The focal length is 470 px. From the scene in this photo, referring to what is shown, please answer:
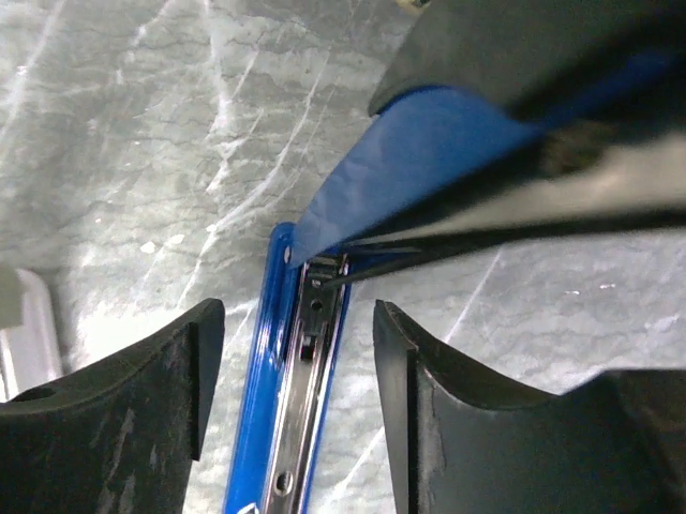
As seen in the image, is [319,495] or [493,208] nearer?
[493,208]

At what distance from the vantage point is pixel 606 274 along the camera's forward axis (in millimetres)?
210

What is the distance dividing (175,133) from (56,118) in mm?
39

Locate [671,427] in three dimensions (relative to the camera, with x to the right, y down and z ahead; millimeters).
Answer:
(23, 12, 34)

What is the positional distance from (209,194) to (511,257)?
125 mm

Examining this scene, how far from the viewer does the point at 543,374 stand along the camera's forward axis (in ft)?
0.716

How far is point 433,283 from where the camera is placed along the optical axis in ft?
0.637

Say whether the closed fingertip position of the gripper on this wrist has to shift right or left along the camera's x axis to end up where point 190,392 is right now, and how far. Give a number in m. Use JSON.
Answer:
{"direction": "left", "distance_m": 0.024}

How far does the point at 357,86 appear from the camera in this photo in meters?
0.167

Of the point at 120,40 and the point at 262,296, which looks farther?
the point at 262,296

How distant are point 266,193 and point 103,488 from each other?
119 mm

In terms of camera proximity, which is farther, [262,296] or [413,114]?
[262,296]

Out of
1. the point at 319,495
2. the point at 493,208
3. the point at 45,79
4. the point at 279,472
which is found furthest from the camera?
the point at 319,495

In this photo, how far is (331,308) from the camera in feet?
0.539

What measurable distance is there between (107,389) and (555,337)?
0.193m

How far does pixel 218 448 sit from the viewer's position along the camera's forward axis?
195mm

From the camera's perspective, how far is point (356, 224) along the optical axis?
3.55 inches

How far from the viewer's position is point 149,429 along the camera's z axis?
8.6cm

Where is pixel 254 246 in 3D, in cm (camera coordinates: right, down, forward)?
(-3.4, -0.4, 17.5)

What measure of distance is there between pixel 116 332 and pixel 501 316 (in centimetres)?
15.8

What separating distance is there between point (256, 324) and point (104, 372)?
95mm

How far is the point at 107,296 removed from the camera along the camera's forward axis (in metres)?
0.168

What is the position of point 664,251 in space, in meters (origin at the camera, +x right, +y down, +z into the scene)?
(0.142, -0.003, 0.213)

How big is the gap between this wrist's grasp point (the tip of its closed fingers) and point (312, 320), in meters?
0.017

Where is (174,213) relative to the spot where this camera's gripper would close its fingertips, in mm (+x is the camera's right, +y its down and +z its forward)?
(-47, -34, 17)

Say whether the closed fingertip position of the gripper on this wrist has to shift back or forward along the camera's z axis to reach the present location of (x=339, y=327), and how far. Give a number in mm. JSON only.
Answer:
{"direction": "forward", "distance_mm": 29}

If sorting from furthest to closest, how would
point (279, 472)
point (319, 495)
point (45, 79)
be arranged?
point (319, 495), point (279, 472), point (45, 79)
